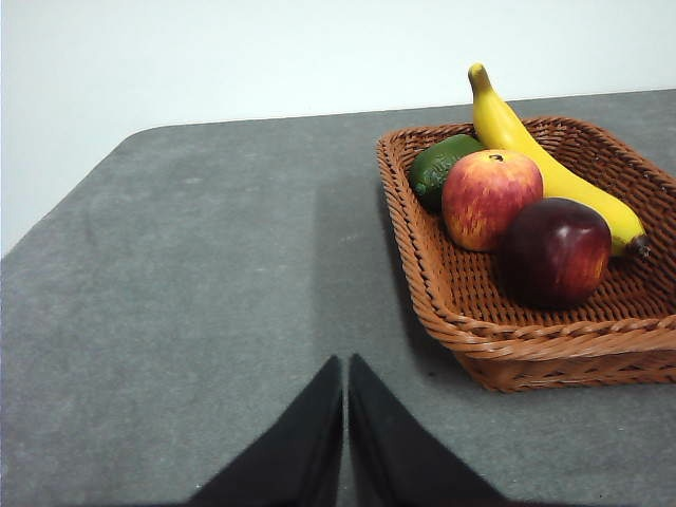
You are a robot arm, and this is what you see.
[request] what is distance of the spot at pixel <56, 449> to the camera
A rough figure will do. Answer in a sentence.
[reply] The spot at pixel <56, 449> appears at a camera distance of 10 in.
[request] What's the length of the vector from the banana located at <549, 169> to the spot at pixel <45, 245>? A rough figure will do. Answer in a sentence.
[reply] From the banana located at <549, 169> to the spot at pixel <45, 245> it is 17 in.
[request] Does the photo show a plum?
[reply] yes
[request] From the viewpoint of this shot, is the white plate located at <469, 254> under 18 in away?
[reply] The camera can't see the white plate from here.
